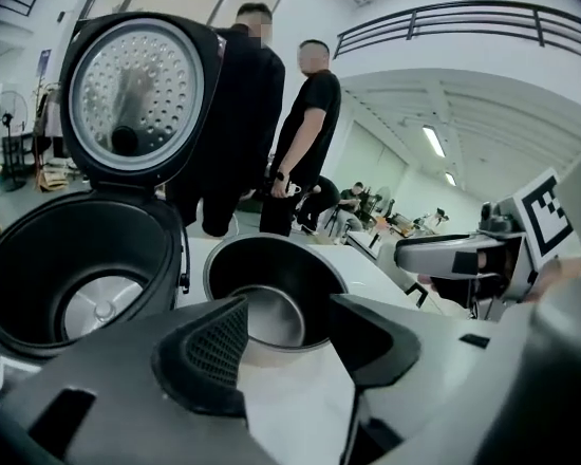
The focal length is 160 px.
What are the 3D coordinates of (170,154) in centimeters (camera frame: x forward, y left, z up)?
(19.2, 18.4, 11.5)

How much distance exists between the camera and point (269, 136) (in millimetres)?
609

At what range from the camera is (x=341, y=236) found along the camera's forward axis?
10.144 ft

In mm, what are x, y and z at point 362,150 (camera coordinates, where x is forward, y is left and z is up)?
(3474, -1826, 2033)

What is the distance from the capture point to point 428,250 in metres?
0.116

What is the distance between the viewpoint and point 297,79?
6.680 ft

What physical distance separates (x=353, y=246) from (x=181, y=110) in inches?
68.12

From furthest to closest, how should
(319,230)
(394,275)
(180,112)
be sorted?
(319,230) > (394,275) > (180,112)

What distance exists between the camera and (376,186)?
14.393 ft

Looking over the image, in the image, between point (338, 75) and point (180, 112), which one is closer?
point (180, 112)

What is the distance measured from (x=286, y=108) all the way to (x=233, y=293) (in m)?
3.010

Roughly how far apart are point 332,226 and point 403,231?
3132 mm

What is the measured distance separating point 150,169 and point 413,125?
4.109 metres

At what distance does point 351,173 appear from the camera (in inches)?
147.60

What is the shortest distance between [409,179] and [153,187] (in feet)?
20.635

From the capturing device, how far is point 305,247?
34.4 cm

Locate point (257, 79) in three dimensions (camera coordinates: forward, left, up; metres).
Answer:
(0.433, 0.126, 0.563)

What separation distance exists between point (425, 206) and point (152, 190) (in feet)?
19.638

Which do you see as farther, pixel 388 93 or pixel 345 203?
pixel 345 203

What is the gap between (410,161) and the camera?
14.108ft

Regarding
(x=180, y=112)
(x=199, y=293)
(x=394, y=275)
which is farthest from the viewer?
(x=394, y=275)

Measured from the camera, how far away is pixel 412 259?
12.7 centimetres

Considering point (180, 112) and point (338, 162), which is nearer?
point (180, 112)
